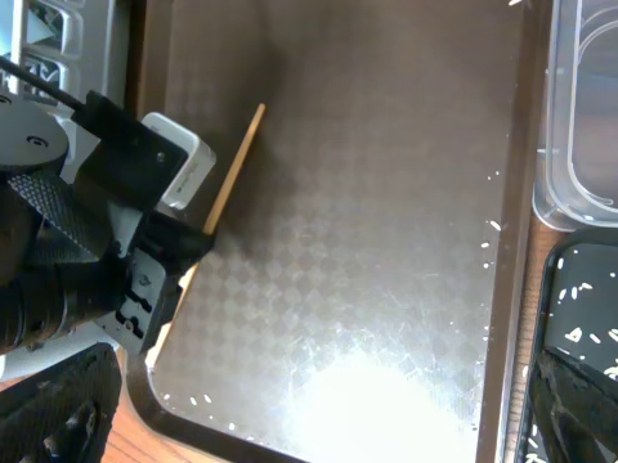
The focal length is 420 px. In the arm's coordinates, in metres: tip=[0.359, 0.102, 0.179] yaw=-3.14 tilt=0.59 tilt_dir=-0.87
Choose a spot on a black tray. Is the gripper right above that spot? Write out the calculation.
Black tray: pixel (610, 259)
Spot straight below the gripper: (436, 288)
Offset right in the picture ~ 0.094 m
Offset up in the picture ~ 0.022 m
Picture right, in the arm's axes = (cos(yaw), sin(yaw)) = (cos(-3.14), sin(-3.14)) = (-1.000, -0.002)
Picture up, in the arm's axes = (-sin(yaw), cos(yaw)) = (0.002, -1.000)
Move = offset right * picture right + offset up * picture up = 0.094 * (-1.000, -0.002) + 0.022 * (0.002, -1.000) = (-0.094, -0.022) m
New position = tip + move = (0.359, 0.102) + (-0.094, -0.022) = (0.265, 0.080) m
Distance to move = sqrt((-0.094)**2 + (-0.022)**2) = 0.097 m
Lined up (within 0.02 m)? 0.097 >= 0.02, so no
